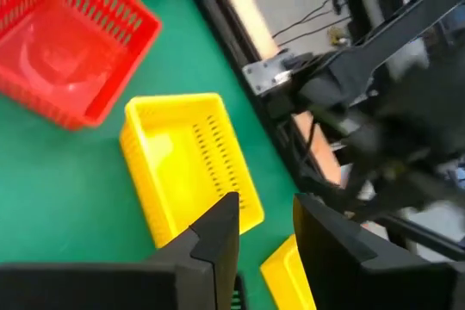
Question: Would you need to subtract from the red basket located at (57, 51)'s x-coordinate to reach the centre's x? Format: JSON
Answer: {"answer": "no"}

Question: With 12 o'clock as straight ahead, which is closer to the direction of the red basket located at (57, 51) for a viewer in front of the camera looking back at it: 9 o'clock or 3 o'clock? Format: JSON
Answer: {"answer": "3 o'clock"}

